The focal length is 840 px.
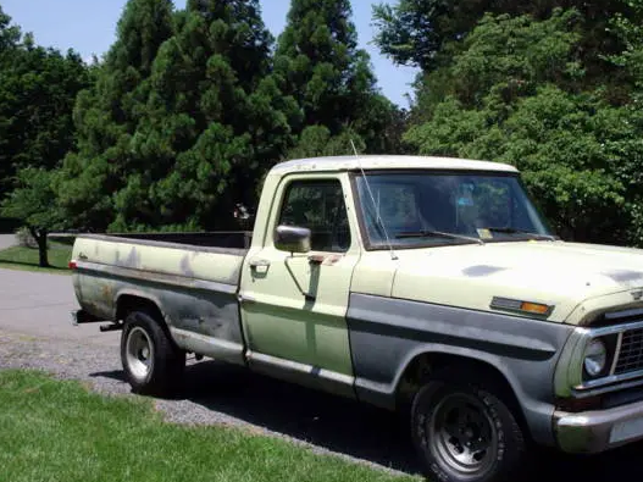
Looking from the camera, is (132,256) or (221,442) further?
(132,256)

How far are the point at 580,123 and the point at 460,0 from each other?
10524mm

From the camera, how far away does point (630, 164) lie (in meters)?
12.1

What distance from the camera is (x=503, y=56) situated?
15716 mm

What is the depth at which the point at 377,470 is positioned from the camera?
5506 mm

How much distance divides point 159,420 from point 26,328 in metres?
6.53

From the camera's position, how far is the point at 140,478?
5.22m

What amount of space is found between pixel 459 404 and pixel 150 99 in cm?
1930

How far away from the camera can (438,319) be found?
494cm

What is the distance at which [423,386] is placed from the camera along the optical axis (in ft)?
16.8

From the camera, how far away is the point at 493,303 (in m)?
4.69

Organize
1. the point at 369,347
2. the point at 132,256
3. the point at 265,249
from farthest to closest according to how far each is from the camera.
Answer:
the point at 132,256
the point at 265,249
the point at 369,347

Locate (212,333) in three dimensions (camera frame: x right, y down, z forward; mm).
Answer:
(-878, 750, 6731)

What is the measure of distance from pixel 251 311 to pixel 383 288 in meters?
1.37

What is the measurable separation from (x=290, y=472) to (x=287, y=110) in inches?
721

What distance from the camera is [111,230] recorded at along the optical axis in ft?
73.9

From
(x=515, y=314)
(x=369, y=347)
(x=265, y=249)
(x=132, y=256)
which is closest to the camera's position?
(x=515, y=314)

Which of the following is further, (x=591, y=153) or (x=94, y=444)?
(x=591, y=153)

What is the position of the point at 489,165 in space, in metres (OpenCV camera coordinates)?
(1.32, -0.59, 6.59)

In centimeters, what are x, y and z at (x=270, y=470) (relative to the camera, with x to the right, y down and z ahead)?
(-33, 148, 535)

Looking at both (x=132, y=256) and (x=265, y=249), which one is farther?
(x=132, y=256)

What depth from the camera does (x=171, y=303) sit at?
715cm

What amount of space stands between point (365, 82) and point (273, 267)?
58.9ft
